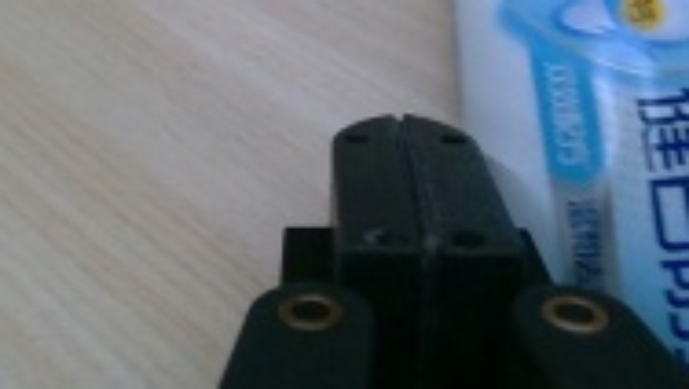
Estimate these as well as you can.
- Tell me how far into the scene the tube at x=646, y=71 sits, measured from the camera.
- The depth is 111 mm.
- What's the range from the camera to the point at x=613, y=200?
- The camera is 108 mm from the point at x=613, y=200.
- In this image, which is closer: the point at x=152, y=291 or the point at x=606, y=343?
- The point at x=606, y=343 is closer to the camera.
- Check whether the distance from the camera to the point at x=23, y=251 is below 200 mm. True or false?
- true
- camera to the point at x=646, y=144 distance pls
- Its depth is about 109 mm.
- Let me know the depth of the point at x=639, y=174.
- Estimated at 108 mm.
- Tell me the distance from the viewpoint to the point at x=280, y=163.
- Estimated at 128 mm.
